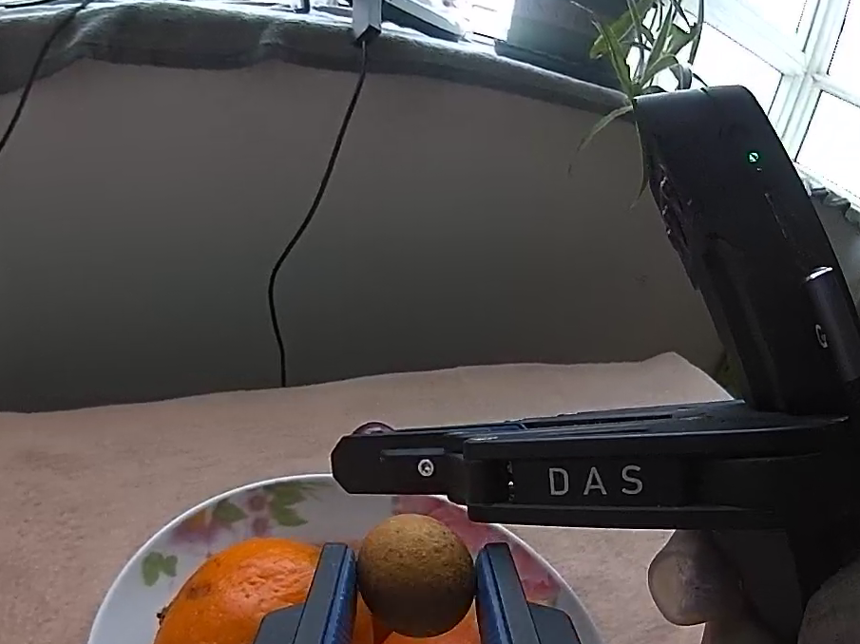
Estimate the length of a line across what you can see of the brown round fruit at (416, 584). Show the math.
True size ≈ 2.6 cm
Endpoints: (416, 514), (416, 637)
Size in pixels = 637 − 514 = 123 px
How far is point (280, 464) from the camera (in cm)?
27.8
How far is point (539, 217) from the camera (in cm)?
49.8
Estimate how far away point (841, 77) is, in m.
1.363
